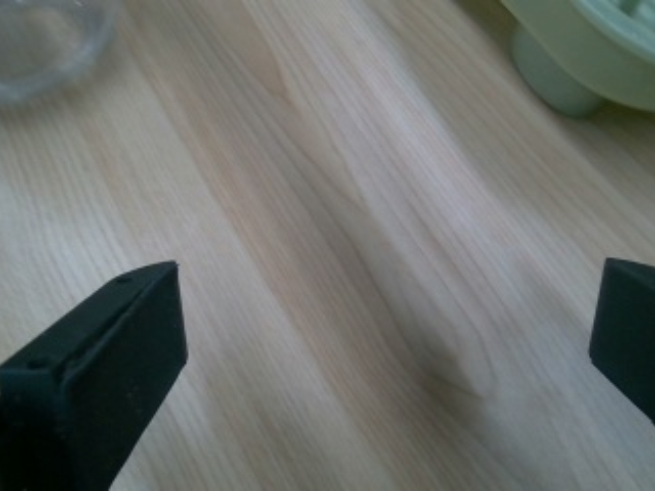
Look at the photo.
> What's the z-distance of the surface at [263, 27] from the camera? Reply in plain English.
In this image, the depth of the surface at [263, 27] is roughly 6.7 inches.
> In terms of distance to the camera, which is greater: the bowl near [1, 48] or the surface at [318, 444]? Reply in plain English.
Comparing how far the bowl near [1, 48] and the surface at [318, 444] are from the camera, the farther is the bowl near [1, 48].
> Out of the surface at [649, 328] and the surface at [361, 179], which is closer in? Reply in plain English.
Measured from the camera, the closer of the surface at [649, 328] and the surface at [361, 179] is the surface at [649, 328].
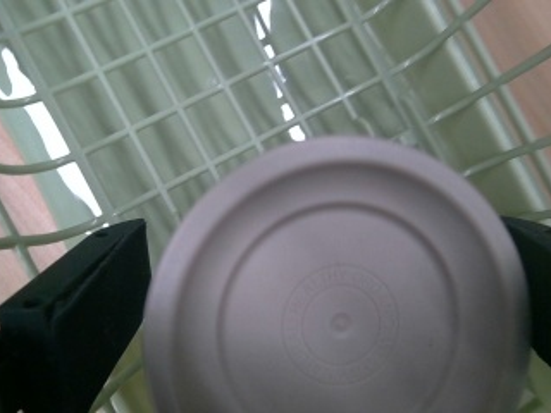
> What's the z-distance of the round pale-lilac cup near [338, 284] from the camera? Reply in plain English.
In this image, the depth of the round pale-lilac cup near [338, 284] is roughly 3.0 inches.
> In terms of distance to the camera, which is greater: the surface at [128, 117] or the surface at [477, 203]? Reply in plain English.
Comparing how far the surface at [128, 117] and the surface at [477, 203] are from the camera, the farther is the surface at [128, 117].
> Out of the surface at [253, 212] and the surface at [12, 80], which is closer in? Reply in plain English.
Measured from the camera, the closer of the surface at [253, 212] and the surface at [12, 80] is the surface at [253, 212].
